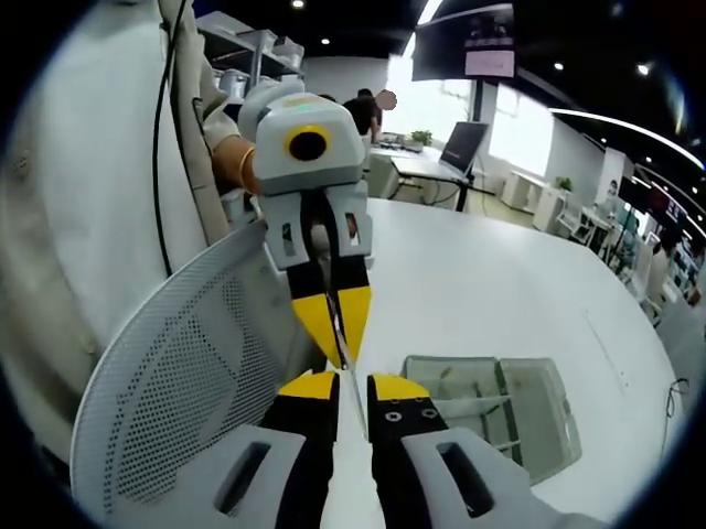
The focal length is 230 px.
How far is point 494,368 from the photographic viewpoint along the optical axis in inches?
8.51

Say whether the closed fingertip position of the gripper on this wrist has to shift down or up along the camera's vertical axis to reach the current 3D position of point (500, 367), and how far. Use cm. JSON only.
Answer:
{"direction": "down", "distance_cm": 5.1}

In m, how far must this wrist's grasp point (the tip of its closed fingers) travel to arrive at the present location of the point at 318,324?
0.039

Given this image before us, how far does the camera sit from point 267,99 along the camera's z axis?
0.392ft

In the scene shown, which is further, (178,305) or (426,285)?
(426,285)

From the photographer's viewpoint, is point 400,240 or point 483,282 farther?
point 400,240

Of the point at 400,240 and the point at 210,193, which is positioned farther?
the point at 400,240

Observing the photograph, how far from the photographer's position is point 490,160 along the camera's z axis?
3.826m

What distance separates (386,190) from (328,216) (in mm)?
2335

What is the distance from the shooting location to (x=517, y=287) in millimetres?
412

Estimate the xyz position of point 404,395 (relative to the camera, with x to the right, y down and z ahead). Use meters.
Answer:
(0.021, 0.052, 0.085)

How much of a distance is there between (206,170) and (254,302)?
0.162 m

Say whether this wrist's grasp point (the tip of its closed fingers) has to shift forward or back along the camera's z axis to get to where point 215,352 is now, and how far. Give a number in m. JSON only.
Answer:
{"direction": "forward", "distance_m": 0.046}

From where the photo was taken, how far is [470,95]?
315.5cm

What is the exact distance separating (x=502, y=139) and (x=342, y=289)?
530.9cm

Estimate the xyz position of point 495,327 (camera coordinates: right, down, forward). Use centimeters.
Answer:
(22.9, 9.4, 31.8)

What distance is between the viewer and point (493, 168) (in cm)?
387.7

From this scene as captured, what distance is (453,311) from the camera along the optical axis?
347 mm

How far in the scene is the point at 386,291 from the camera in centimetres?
37.7

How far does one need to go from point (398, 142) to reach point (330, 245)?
10.676ft

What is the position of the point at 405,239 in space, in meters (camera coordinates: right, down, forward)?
(0.120, -0.070, 0.532)

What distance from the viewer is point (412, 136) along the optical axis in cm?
280.2

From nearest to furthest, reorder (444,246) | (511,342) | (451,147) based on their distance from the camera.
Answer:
(511,342), (444,246), (451,147)

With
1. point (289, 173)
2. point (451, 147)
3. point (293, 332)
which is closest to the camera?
point (289, 173)

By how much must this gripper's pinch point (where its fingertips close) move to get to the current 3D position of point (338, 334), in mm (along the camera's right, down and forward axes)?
(-13, -23, 8)

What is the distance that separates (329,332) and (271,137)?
120 mm

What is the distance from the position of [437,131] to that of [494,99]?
163.5 cm
